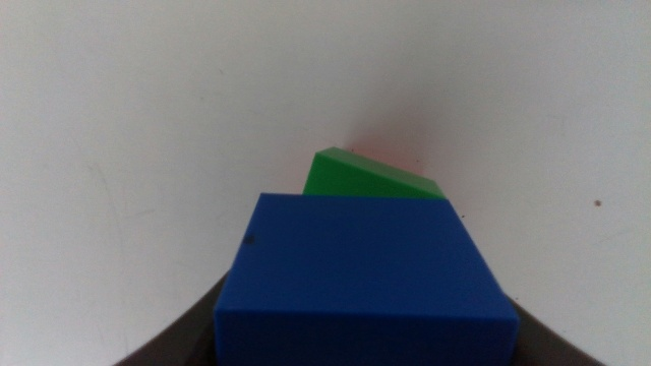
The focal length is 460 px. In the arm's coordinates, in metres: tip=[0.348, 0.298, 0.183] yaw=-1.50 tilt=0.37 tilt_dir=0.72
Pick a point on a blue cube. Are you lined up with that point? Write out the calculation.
Blue cube: pixel (362, 288)
Going straight down, the gripper lands at: (351, 304)
Gap right in the picture ≈ 0.006 m
Gap up in the picture ≈ 0.012 m
Picture right, in the arm's axes = (cos(yaw), sin(yaw)) = (cos(-1.50), sin(-1.50)) = (0.071, -0.997)
Picture up, in the arm's axes = (-sin(yaw), cos(yaw)) = (0.997, 0.071)
Move = gap right × picture right + gap up × picture up = 0.006 × (0.071, -0.997) + 0.012 × (0.997, 0.071) = (0.012, -0.005) m
New position = tip + move = (0.348, 0.298) + (0.012, -0.005) = (0.360, 0.293) m
Distance to move = √(0.012² + (-0.005)²) = 0.013 m
Lined up (within 0.02 m)? 0.013 < 0.02, so yes
